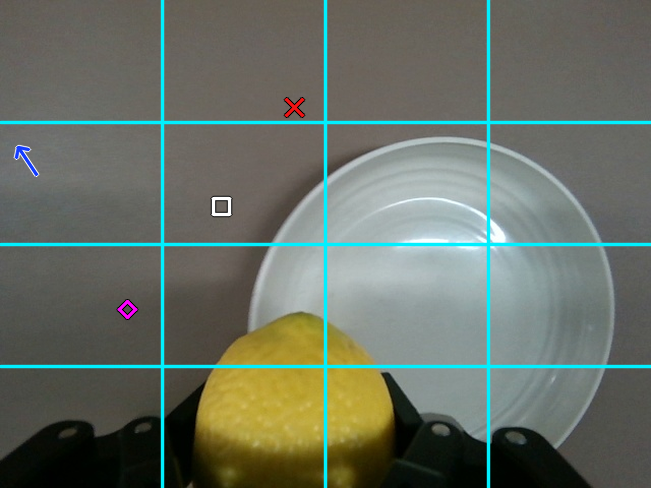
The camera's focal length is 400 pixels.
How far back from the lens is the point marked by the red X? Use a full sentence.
The point marked by the red X has a depth from the camera of 208mm.
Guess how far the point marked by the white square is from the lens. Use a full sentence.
Judging by eye, the point marked by the white square is 209mm from the camera.
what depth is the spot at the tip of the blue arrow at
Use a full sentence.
The picture puts the spot at the tip of the blue arrow at a depth of 193mm.
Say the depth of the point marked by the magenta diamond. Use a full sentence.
The camera is separated from the point marked by the magenta diamond by 208mm.
